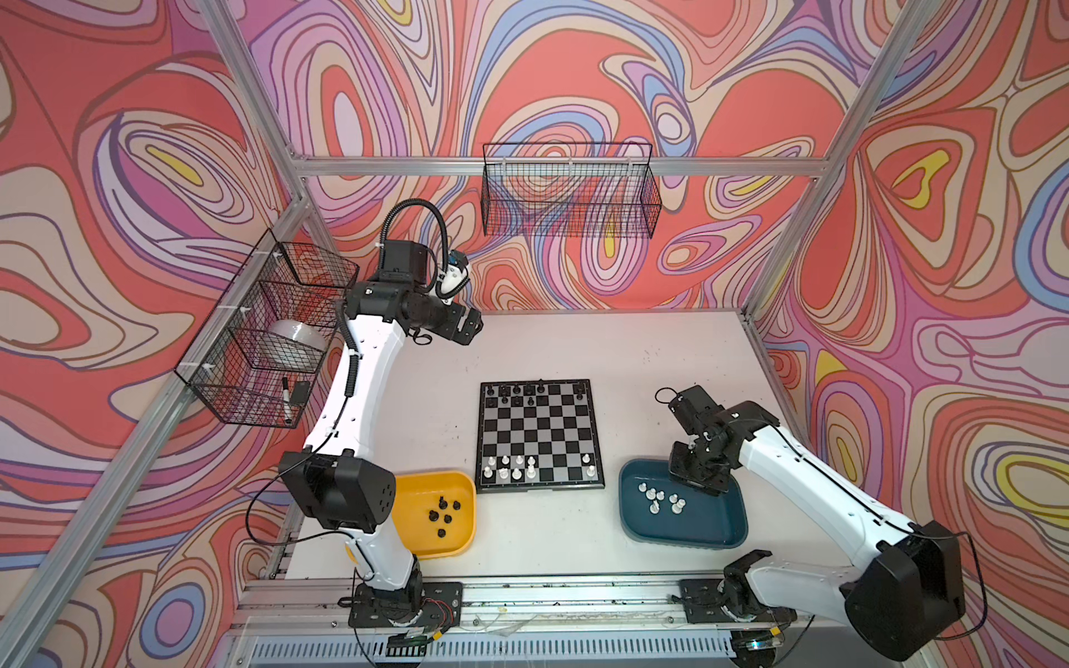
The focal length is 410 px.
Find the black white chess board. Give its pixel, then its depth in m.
(533, 435), 0.956 m
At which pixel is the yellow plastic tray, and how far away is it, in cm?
(434, 516), 84.2 cm
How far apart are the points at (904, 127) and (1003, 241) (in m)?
0.302
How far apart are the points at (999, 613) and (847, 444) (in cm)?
34.5
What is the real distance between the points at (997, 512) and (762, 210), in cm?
74.3
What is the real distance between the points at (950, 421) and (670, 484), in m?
0.456
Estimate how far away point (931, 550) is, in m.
0.429
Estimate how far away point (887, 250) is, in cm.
78.8
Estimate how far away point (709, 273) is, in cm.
119.0
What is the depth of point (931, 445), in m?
0.699
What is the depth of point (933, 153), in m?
0.699
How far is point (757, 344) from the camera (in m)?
1.234
